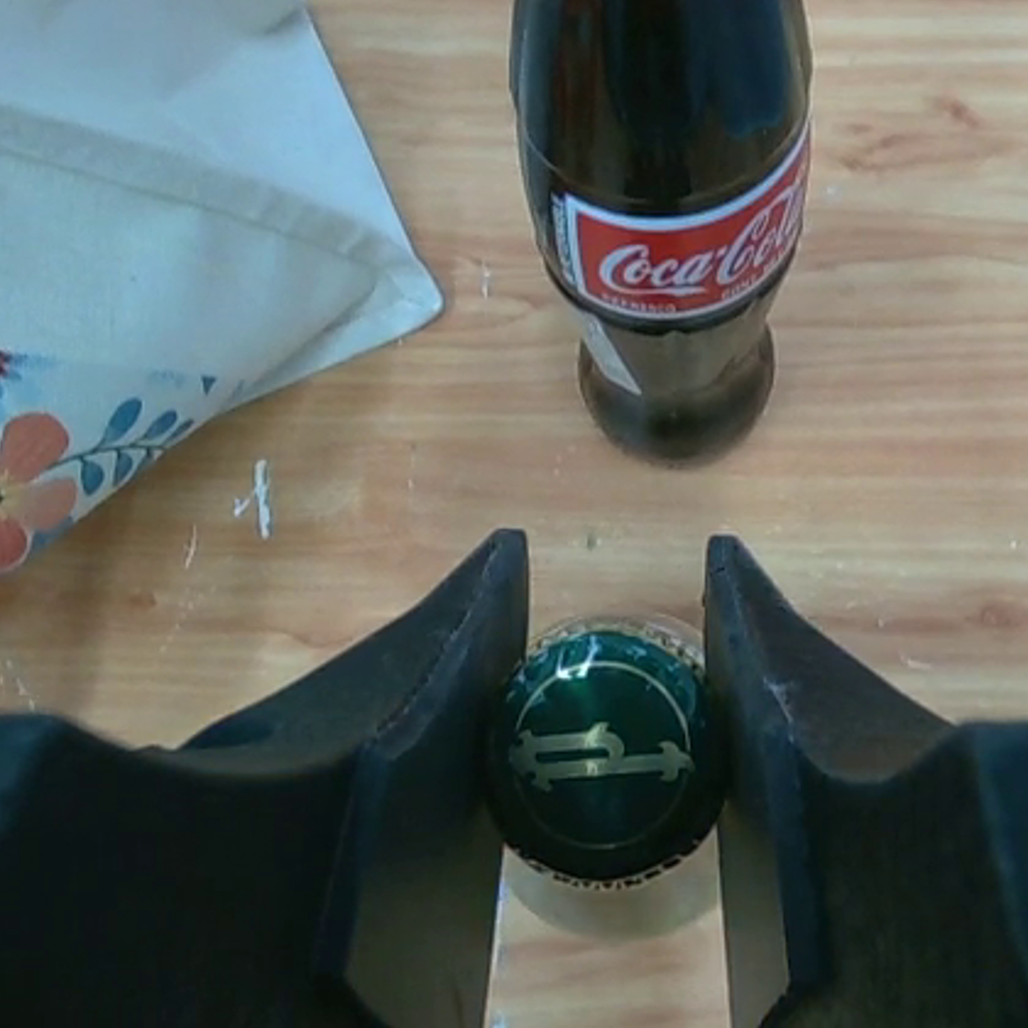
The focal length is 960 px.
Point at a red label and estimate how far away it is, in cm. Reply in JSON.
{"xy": [647, 268], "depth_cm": 18.2}
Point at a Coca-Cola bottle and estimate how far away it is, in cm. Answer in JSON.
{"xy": [662, 59], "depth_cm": 14.3}
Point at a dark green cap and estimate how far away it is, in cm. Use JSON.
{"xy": [608, 747], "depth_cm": 10.0}
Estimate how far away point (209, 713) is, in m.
0.284
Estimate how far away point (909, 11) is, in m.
0.361
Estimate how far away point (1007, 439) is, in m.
0.303
